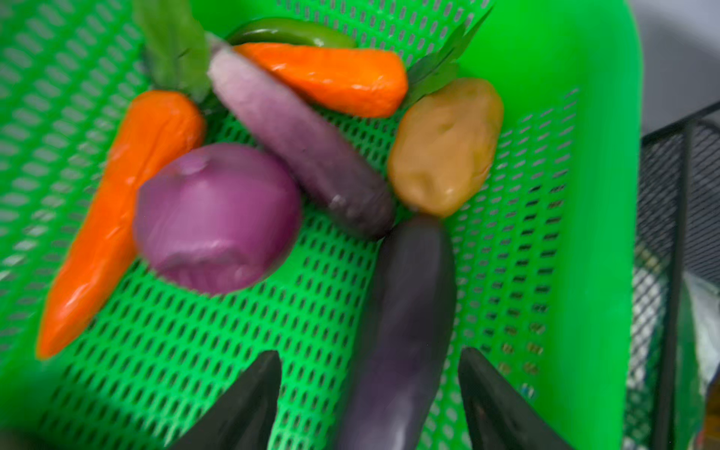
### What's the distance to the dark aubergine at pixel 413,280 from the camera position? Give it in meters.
The depth of the dark aubergine at pixel 413,280 is 0.126m.

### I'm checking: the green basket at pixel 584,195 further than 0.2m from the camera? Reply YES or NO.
NO.

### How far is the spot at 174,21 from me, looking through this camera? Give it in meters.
The spot at 174,21 appears at a camera distance of 0.133m.

